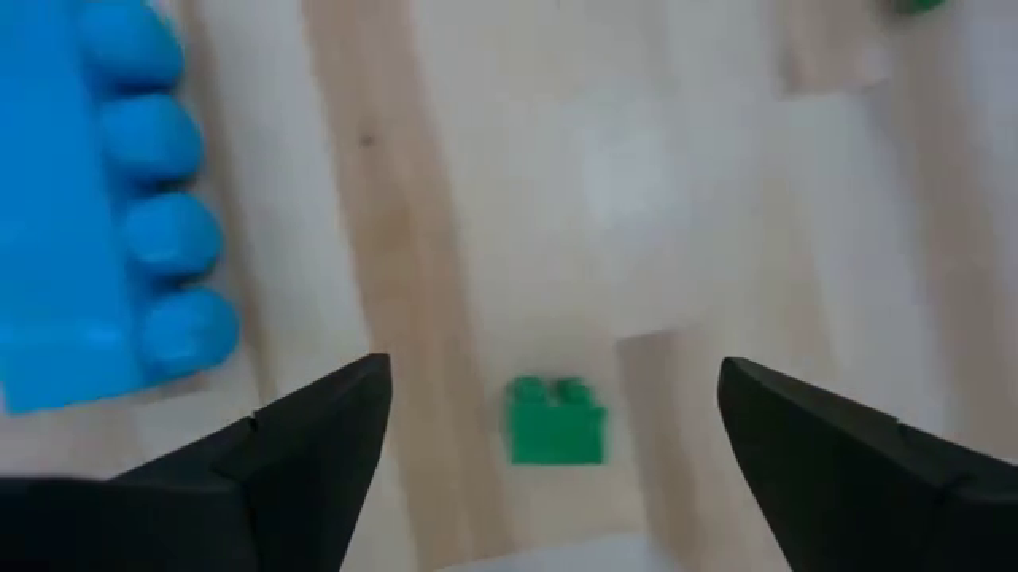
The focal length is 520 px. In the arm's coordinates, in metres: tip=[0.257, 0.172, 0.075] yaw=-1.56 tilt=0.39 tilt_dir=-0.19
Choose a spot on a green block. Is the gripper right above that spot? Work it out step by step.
Green block: at (557, 418)
Where the gripper would land: (518, 341)
Error right in the picture ~ 0.010 m
Error up in the picture ~ -0.022 m
Picture right, in the arm's axes = (cos(yaw), sin(yaw)) = (cos(-1.56), sin(-1.56)) = (0.011, -1.000)
Picture up, in the arm's axes = (-sin(yaw), cos(yaw)) = (1.000, 0.011)
Move = error right * picture right + error up * picture up = 0.010 * (0.011, -1.000) + (-0.022) * (1.000, 0.011) = (-0.022, -0.010) m
Target = tip + move = (0.257, 0.172) + (-0.022, -0.010) = (0.235, 0.162) m
Length of the move = sqrt((-0.022)**2 + (-0.010)**2) = 0.024 m
Lined up (within 0.02 m)? 0.024 >= 0.02, so no
